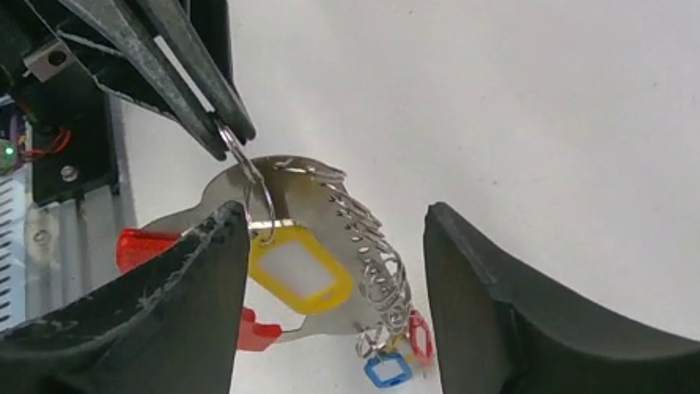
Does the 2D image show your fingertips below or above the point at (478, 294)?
Above.
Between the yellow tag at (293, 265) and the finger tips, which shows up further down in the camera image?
The yellow tag at (293, 265).
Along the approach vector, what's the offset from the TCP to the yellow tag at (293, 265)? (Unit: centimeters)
1.5 cm.
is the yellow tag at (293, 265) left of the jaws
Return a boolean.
True
